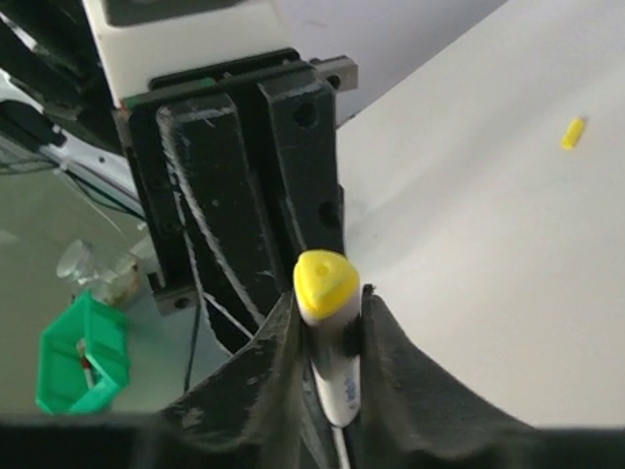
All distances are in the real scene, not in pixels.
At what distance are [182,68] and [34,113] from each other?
0.374 metres

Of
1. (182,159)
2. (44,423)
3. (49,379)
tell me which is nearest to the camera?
(44,423)

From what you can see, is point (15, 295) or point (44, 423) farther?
point (15, 295)

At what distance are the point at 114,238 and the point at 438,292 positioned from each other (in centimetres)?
63.7

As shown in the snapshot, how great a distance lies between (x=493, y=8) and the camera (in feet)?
2.787

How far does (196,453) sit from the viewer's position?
0.133 ft

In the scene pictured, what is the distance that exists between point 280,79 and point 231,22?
0.022 metres

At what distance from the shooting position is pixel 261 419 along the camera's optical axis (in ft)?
0.240

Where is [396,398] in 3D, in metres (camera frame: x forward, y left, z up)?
(0.082, -0.012, -0.023)

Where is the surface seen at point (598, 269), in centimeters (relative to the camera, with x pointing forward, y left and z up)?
(50.4, -25.2, -3.1)

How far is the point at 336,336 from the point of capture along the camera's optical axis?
5.03 inches

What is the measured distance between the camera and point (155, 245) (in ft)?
0.685

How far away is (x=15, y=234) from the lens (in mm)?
999

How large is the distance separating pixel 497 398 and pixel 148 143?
0.428 meters

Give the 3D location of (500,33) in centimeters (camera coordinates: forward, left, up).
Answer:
(74.7, -24.4, 26.0)

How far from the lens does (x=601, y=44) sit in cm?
63.1

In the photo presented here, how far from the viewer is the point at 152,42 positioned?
0.170 m

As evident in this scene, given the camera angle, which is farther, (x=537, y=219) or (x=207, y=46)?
(x=537, y=219)

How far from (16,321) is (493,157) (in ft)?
3.103

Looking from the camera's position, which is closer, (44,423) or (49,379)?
(44,423)

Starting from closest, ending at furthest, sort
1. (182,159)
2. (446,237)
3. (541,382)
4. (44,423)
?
(44,423), (182,159), (541,382), (446,237)

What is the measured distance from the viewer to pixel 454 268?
606mm

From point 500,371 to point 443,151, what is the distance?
29.3 cm
